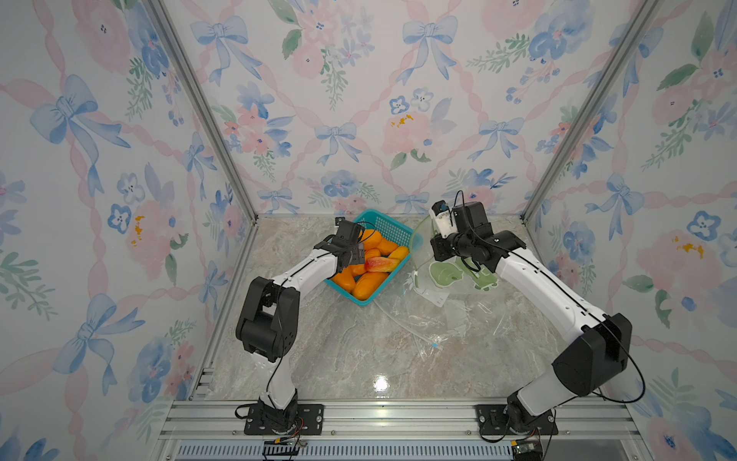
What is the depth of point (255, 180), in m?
1.133
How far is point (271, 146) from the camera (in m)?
1.014
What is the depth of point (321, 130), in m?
0.972
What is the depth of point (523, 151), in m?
1.038
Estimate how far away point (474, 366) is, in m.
0.850
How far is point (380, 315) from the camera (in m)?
0.949
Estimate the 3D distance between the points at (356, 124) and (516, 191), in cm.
70.4
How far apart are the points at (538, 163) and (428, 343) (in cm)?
78.0
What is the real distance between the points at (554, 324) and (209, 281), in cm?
97.4
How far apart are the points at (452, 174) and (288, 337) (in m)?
0.875
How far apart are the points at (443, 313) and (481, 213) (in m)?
0.446
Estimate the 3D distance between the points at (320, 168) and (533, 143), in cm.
77.4
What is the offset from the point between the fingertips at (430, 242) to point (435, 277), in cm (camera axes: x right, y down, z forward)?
2.2, 10.6, 3.4
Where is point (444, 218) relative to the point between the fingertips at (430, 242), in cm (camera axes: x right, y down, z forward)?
1.5, -6.1, -10.0
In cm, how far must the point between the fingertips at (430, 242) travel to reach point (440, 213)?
13.5
